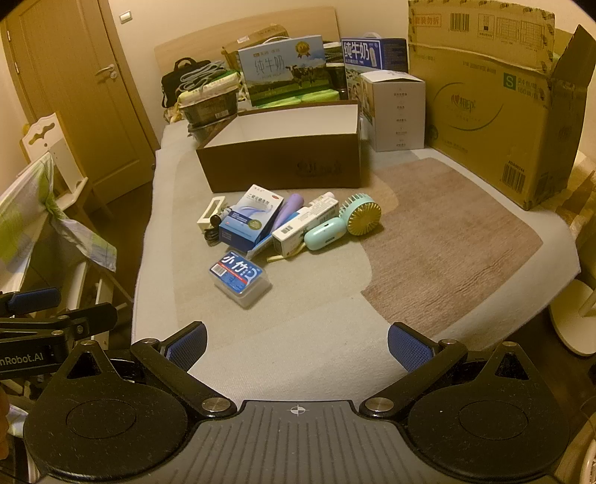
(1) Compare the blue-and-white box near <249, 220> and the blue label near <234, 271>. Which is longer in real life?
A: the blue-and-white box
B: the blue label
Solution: A
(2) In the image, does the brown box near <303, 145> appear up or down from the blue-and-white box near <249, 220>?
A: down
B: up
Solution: B
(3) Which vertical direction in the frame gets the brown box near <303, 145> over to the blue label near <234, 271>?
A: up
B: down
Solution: B
